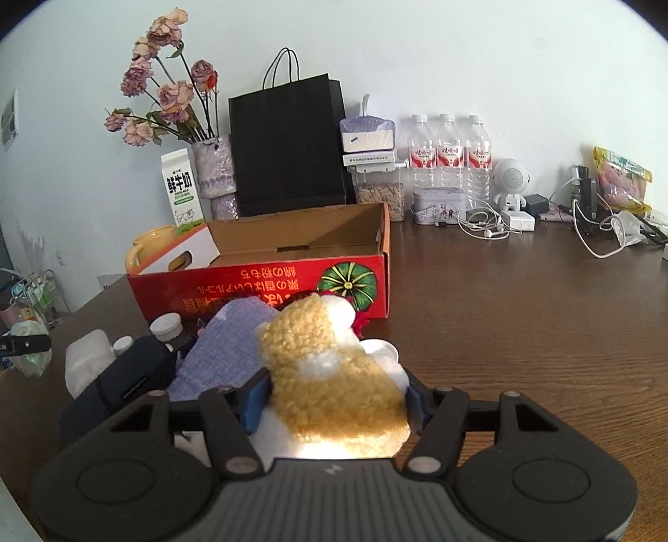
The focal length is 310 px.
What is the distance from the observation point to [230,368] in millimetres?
225

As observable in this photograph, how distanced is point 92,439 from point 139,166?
107.9 centimetres

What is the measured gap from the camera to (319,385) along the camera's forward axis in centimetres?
11.8

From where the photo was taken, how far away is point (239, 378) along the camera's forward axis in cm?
21.3

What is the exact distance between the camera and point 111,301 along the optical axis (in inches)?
18.21

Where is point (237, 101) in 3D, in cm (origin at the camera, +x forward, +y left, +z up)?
(57.1, 21.9, 44.9)

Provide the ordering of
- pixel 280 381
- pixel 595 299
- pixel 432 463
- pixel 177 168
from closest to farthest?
pixel 432 463 < pixel 280 381 < pixel 595 299 < pixel 177 168

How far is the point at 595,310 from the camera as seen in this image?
10.51 inches

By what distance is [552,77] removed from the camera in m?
0.44

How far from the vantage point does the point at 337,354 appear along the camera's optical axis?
0.424 feet

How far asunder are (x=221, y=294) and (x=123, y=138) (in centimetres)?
55.7

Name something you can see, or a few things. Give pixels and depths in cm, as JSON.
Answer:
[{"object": "purple cloth", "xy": [226, 346], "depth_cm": 23.9}, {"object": "white plastic container", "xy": [90, 367], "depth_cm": 23.4}, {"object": "open red cardboard box", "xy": [259, 288], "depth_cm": 31.5}, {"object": "dark pouch", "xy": [121, 388], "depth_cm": 19.9}]

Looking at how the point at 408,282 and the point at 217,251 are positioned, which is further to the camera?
the point at 217,251

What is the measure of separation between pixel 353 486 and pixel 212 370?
198 millimetres

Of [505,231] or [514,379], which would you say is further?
[505,231]

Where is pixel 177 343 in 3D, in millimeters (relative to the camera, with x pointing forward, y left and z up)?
(318, 178, -48)

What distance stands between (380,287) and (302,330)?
0.17 meters

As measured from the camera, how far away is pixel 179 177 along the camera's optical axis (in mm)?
628
